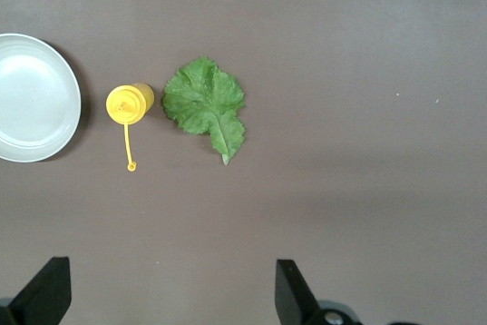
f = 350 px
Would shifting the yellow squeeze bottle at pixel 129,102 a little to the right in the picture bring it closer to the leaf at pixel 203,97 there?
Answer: yes
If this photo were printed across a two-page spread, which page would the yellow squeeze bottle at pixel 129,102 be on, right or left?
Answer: left
